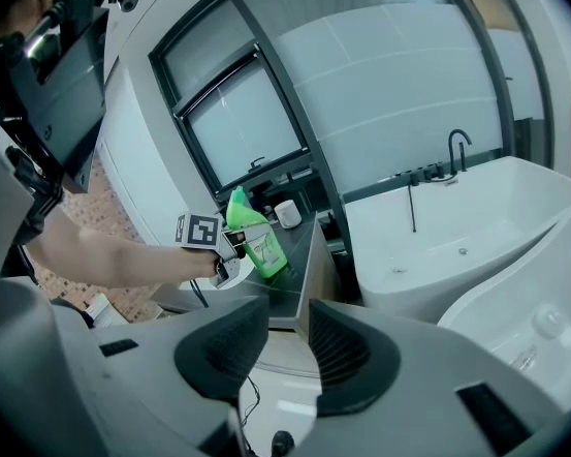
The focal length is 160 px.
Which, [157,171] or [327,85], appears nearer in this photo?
[327,85]

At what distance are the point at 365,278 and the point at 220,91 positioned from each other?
1.47 m

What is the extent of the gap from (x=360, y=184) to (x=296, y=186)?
0.63 meters

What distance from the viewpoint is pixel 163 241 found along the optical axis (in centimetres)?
146.4

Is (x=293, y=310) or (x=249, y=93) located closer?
(x=293, y=310)

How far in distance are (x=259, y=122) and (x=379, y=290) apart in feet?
3.87

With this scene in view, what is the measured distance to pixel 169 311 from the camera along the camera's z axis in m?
0.60

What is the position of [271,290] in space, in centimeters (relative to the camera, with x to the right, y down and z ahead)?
(-3.5, 14.9, 36.3)

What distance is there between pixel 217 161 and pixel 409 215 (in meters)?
1.51

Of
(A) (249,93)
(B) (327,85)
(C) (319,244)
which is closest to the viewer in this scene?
(C) (319,244)

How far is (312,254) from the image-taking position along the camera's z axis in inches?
17.00

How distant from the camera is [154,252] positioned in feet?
0.79

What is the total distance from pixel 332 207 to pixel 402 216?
1.567ft

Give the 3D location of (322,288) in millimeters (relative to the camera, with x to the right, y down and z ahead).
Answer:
(119, 197, 479)

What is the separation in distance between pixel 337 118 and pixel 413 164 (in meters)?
0.62

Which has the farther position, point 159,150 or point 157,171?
point 157,171

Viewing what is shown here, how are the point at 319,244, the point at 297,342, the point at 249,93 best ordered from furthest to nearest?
the point at 249,93, the point at 319,244, the point at 297,342

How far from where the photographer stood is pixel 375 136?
0.83 metres

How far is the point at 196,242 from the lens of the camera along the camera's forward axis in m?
0.26

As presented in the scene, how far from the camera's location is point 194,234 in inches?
10.00

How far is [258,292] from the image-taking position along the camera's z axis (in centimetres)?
37.6

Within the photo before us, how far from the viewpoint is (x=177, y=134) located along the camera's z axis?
3.403ft

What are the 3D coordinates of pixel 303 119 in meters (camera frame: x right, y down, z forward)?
(0.104, -0.669, 0.830)
